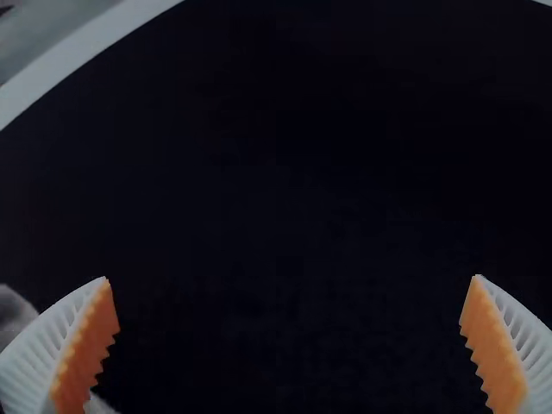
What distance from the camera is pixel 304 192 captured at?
280mm

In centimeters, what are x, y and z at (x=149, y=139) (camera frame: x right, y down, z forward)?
(-10.2, -5.9, 35.0)

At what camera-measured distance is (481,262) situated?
0.222 m

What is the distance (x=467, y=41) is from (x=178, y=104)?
0.259 metres

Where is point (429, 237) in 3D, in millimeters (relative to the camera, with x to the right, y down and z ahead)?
(77, 11, 240)

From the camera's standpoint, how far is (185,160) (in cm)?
32.2

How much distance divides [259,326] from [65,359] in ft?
0.460

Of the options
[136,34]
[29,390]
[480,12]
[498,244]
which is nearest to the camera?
[29,390]

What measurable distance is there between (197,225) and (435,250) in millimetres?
137

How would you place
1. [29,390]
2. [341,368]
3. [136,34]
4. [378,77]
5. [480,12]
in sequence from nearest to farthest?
[29,390] < [341,368] < [378,77] < [480,12] < [136,34]

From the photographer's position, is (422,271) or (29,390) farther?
(422,271)

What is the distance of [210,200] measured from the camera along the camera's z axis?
0.951 ft

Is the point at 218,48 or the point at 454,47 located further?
the point at 218,48

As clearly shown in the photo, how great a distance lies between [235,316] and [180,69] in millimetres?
276

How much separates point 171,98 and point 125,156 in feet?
0.243

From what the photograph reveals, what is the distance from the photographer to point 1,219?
1.071 feet

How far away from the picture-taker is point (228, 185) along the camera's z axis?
0.973 ft

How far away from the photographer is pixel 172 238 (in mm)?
275

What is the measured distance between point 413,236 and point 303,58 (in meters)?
0.213

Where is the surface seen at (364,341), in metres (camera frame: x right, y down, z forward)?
(0.037, 0.057, 0.209)

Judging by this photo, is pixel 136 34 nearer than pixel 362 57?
No

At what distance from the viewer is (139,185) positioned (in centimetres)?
31.5

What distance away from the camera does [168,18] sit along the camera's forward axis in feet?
1.751
